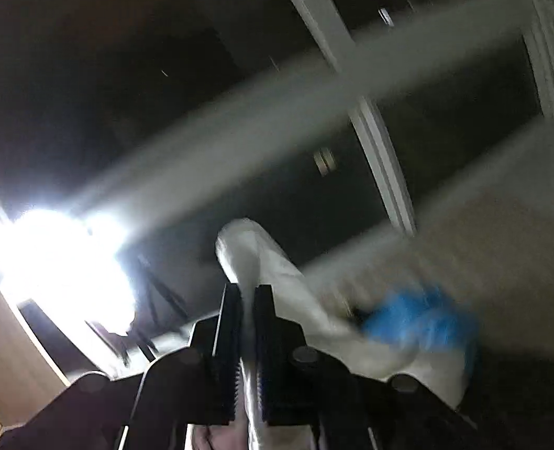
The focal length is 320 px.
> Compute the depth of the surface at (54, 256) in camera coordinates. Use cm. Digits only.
58.0
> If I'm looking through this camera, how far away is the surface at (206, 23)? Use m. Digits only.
0.577
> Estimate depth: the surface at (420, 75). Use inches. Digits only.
24.7
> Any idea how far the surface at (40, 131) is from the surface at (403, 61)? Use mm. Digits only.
849
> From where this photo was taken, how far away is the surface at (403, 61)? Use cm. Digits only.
60.9
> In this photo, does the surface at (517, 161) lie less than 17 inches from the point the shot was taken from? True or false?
false
